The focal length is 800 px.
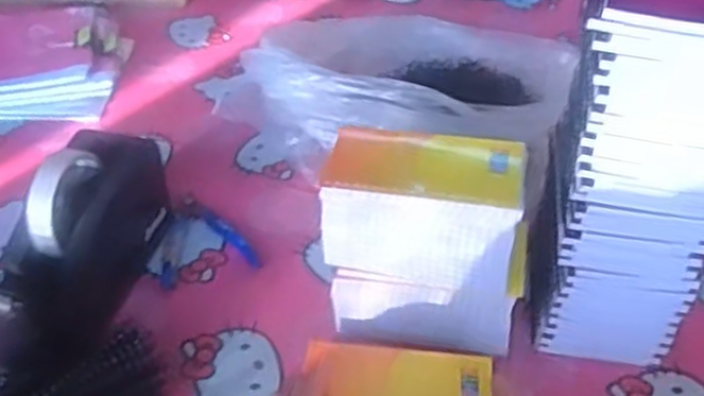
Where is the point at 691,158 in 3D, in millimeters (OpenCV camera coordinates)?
(199, -23, 477)

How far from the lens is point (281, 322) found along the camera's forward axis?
636 millimetres

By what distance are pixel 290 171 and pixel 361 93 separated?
0.131 meters

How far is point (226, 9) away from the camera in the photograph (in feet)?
3.480

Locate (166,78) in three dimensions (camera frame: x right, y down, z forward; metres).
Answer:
(-0.216, -0.139, 0.915)

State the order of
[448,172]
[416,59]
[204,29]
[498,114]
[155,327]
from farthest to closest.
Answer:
[204,29]
[416,59]
[498,114]
[155,327]
[448,172]

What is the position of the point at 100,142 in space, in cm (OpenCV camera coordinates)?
(-21.2, -4.7, 66.1)

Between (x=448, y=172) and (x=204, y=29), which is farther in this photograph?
(x=204, y=29)

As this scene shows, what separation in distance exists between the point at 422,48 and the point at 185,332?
1.442 ft

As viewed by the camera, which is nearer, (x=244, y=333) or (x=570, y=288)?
(x=570, y=288)

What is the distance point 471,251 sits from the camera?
544mm

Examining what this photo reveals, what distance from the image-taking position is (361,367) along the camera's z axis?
555 mm

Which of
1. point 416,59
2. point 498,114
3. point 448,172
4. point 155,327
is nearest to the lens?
point 448,172

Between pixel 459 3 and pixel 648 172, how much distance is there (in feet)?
2.051

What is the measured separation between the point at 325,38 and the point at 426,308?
0.374m

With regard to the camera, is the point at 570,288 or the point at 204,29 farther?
the point at 204,29

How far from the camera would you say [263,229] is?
0.721 metres

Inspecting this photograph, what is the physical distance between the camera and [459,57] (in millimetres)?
893

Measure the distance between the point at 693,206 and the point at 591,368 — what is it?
0.165 metres

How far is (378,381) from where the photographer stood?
1.790ft

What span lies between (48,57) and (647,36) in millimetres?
731

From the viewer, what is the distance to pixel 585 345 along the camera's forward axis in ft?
1.948

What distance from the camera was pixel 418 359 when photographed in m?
0.574
